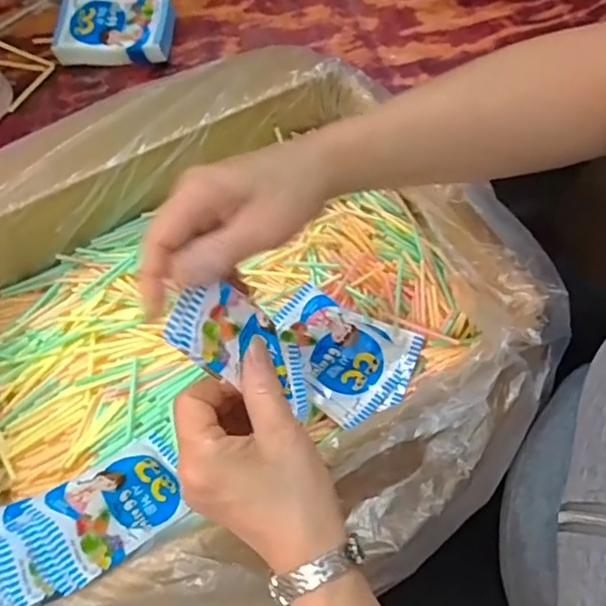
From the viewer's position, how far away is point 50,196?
453 mm

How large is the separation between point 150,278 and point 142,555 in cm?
17.3

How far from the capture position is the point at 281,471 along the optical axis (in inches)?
11.55

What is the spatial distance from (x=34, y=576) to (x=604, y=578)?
30.9cm

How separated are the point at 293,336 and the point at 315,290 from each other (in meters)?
0.045

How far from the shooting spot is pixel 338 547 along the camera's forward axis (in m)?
0.295

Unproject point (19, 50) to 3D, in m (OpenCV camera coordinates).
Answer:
(-0.289, -0.258, 0.600)

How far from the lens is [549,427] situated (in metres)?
0.432

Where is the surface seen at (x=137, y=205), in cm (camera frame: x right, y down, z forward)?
(-14.3, -8.4, 50.9)

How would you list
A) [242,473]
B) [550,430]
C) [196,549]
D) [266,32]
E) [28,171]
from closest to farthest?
[242,473] < [196,549] < [550,430] < [28,171] < [266,32]

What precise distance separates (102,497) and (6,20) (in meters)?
0.507

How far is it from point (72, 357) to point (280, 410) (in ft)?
0.751

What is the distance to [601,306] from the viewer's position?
1.813 feet

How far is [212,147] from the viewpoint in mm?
488

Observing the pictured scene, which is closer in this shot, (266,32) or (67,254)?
(67,254)

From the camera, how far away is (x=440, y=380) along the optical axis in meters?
0.377

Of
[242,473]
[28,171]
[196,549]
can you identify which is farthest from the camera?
[28,171]

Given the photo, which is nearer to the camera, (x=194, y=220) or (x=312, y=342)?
(x=194, y=220)

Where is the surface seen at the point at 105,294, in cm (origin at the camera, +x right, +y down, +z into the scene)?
(-16.5, -0.7, 49.8)

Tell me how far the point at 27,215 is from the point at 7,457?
18.4cm

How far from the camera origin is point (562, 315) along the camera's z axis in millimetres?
401

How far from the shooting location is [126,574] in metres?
0.355

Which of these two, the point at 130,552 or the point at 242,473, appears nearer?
the point at 242,473
